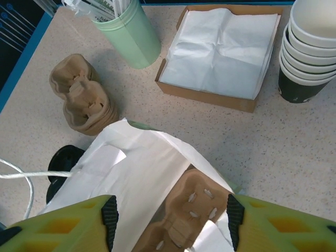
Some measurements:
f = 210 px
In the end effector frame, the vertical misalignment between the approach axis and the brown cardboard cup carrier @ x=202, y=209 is 23.0 cm down.
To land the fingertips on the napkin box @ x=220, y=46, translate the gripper 10.4 cm to the right, 3.5 cm up and 39.2 cm forward.
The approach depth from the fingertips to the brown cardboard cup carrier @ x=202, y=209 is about 20.5 cm.
